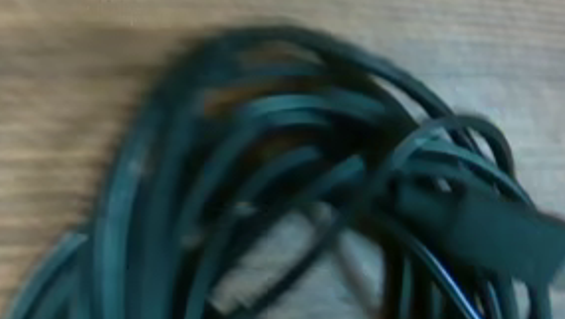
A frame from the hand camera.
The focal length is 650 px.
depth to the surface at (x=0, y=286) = 11 cm
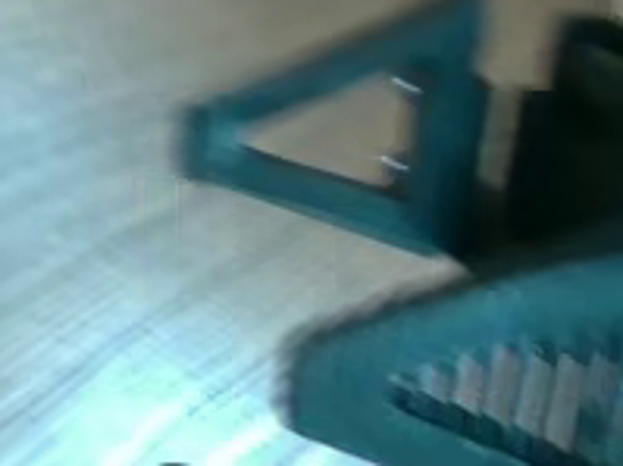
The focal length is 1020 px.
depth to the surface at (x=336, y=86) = 23 cm
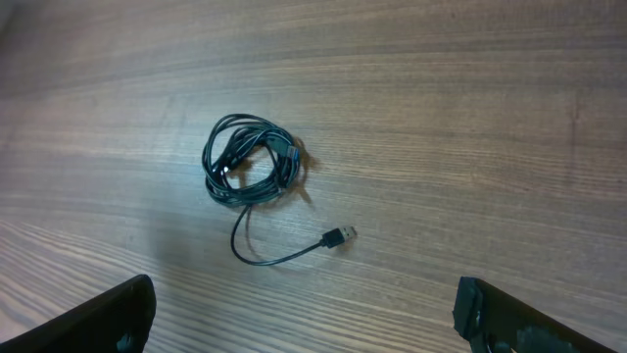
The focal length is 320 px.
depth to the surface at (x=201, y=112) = 44 cm
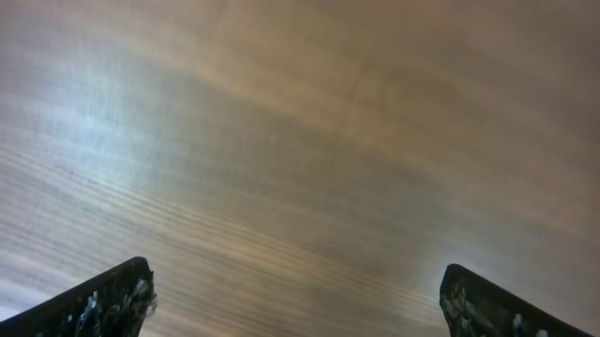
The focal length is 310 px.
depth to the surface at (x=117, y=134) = 28 cm
